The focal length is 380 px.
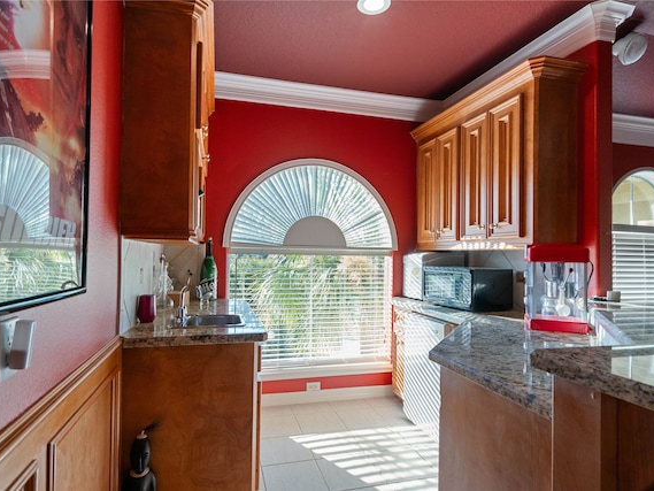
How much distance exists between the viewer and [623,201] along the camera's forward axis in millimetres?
4264

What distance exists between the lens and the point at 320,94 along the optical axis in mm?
3349

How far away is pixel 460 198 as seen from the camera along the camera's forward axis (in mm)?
2995

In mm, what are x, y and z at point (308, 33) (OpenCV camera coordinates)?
(-124, -1405, 2535)

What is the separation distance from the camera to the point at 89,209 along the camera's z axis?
1221 mm

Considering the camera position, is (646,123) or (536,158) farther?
(646,123)

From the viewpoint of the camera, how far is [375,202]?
11.8 feet

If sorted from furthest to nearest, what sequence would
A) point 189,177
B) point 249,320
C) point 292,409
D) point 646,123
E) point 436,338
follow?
point 646,123 > point 292,409 > point 436,338 > point 249,320 > point 189,177

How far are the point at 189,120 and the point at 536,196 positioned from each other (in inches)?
78.0

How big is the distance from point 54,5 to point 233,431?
5.58ft

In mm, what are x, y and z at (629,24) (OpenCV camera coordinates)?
(1851, -1353, 2383)

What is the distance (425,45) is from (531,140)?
999 mm

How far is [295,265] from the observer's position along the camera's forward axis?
3.41 m

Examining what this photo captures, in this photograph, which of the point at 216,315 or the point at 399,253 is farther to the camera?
the point at 399,253

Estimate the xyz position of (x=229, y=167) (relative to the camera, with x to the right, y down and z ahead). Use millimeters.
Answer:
(-832, -664, 3226)

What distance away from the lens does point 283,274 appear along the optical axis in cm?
338

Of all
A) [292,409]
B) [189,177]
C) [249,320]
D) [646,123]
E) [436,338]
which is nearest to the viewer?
[189,177]

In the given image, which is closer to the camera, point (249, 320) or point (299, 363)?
point (249, 320)

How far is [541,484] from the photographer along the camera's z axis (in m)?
0.90

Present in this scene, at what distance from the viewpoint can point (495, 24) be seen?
2.44m

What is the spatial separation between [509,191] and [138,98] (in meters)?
2.20

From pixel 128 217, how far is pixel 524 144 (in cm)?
228

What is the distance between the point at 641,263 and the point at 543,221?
8.87ft
